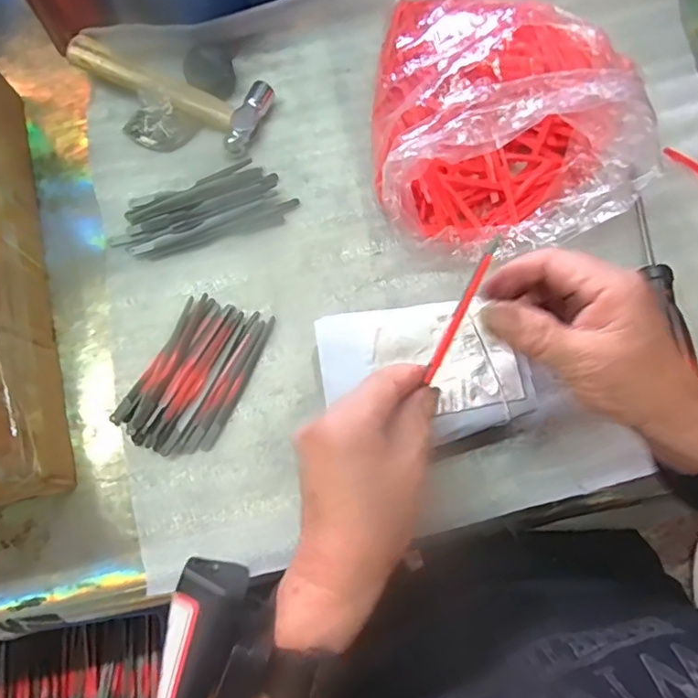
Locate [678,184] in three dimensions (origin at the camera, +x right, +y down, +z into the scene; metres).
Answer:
(0.253, -0.128, 0.443)

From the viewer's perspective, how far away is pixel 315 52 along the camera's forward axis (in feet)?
1.47

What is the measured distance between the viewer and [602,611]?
0.35 meters

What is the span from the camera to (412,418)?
27.7 cm

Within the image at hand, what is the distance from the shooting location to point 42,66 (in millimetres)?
443

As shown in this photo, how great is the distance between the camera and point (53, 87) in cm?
43.9

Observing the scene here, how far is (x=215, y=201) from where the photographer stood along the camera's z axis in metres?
0.40

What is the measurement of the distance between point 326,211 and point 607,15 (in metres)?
0.31

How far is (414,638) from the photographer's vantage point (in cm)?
33.5

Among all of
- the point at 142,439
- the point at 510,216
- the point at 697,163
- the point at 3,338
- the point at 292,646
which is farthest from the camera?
the point at 697,163

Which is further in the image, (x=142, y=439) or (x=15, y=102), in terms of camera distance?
(x=15, y=102)

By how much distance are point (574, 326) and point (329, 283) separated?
0.18 m

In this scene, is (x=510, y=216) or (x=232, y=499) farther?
(x=510, y=216)

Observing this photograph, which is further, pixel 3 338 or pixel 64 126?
pixel 64 126

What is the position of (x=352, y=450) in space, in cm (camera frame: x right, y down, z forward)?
(0.1, 4.5, 25.0)

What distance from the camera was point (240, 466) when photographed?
14.64 inches

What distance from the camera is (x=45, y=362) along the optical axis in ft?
1.18

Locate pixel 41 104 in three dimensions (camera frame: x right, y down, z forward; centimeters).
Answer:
(-25.2, -20.0, 43.6)

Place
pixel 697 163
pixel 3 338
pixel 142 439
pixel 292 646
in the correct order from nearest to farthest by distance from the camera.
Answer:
pixel 292 646
pixel 3 338
pixel 142 439
pixel 697 163

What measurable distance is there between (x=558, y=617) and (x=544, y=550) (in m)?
0.04

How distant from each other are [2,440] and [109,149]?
24.6cm

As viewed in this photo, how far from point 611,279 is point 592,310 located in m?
0.02

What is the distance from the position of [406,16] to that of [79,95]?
0.892 ft
